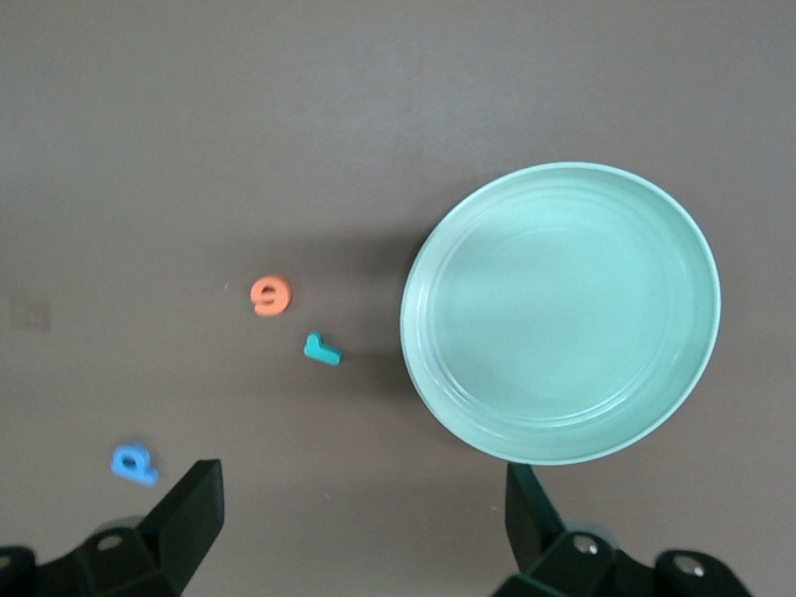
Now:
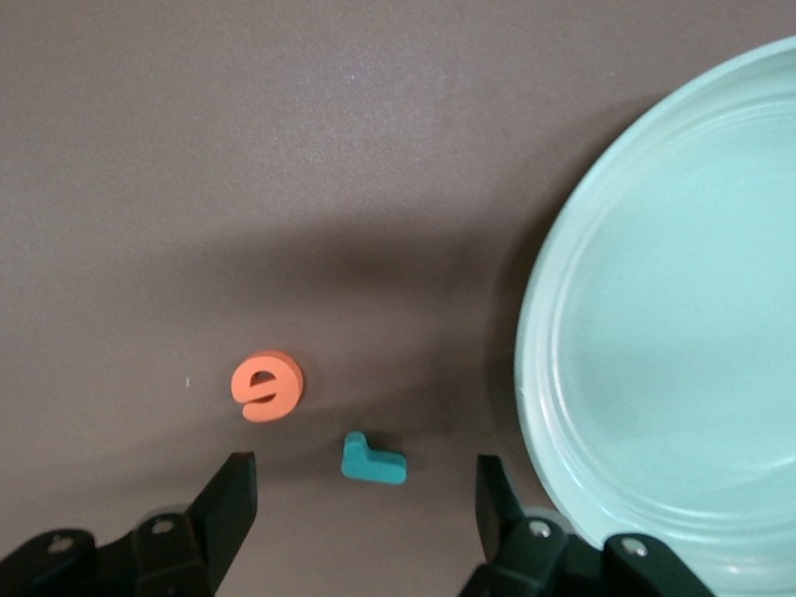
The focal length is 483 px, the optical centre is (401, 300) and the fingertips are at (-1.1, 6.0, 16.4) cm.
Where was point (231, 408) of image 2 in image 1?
[249, 304]
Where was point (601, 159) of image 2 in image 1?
[462, 202]
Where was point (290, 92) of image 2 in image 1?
[309, 138]
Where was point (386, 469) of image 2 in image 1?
[329, 355]
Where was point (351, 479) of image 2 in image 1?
[308, 357]
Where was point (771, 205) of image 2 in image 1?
[562, 244]
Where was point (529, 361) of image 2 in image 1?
[411, 307]
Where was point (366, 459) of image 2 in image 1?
[318, 347]
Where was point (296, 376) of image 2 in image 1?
[287, 293]
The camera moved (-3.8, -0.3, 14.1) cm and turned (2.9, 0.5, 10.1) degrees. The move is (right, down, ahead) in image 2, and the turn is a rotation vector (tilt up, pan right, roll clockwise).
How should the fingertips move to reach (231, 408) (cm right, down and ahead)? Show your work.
Same point in image 1: (249, 304)
Lens distortion: small
With the camera's turn undone = (249, 304) rotated by (-2.9, -0.5, -10.1) degrees = (249, 356)
Parallax in y = 356 - 408 = -52 px
Pixels from centre = 356 - 300 = 56 px
Depth = (focal length × move down - pixels from centre × move ahead) / parallax = (483 × (-0.3) - 56 × 14.1) / (-52) = (-144.9 - 789.6) / (-52) = -934.5 / (-52) = 18.0 cm
Right of the camera = (x - centre x) × depth / focal length = (231 - 401) × 18.0 / 483 = -6.3 cm
Down from the camera = (y - centre y) × depth / focal length = (408 - 300) × 18.0 / 483 = 4.0 cm
From the fingertips = (right, down, depth) - fingertips = (-6.3, 4.0, 18.0) - (-1.1, 6.0, 16.4) = (-5.2, -2.0, 1.6) cm
Between the fingers? no
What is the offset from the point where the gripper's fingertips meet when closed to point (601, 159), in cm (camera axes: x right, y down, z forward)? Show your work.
Same point in image 1: (462, 202)
Lens distortion: small
With the camera's turn undone = (462, 202) rotated by (-2.9, -0.5, -10.1) degrees = (441, 218)
Parallax in x = 441 - 601 = -160 px
Pixels from centre = 441 - 401 = 40 px
Depth = (focal length × move right - pixels from centre × move ahead) / parallax = (483 × (-3.8) - 40 × 14.1) / (-160) = (-1835.4 - 564) / (-160) = -2399.4 / (-160) = 15.0 cm
Right of the camera = (x - centre x) × depth / focal length = (601 - 401) × 15.0 / 483 = 6.2 cm
Down from the camera = (y - centre y) × depth / focal length = (159 - 300) × 15.0 / 483 = -4.4 cm
From the fingertips = (right, down, depth) - fingertips = (6.2, -4.4, 15.0) - (-1.1, 6.0, 16.4) = (7.3, -10.4, -1.4) cm
Between the fingers? no
